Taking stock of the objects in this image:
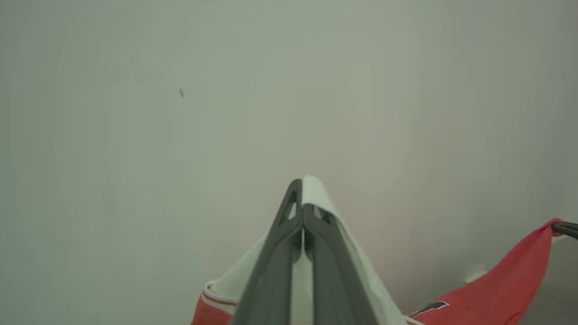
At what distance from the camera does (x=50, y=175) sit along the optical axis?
0.258 m

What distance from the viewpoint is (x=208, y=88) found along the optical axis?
0.298m

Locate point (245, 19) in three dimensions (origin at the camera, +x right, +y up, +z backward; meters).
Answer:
(-0.051, 0.170, -0.298)

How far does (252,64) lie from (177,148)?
135 mm

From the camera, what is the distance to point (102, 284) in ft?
0.960

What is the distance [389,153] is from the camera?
0.413 metres

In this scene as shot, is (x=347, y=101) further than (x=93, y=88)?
Yes

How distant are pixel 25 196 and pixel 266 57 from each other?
0.297 m

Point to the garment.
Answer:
(486, 299)

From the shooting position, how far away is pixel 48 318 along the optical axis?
278 millimetres

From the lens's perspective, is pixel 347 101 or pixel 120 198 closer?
pixel 120 198

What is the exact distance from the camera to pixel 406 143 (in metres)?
0.422

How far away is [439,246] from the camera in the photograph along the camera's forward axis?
0.515m

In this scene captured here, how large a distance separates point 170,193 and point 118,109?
0.105m

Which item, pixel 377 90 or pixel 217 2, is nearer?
pixel 217 2

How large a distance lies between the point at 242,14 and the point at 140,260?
316 millimetres

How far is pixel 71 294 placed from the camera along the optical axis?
0.282 metres

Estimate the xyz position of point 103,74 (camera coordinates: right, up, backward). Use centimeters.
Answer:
(-18.9, 9.0, -25.9)
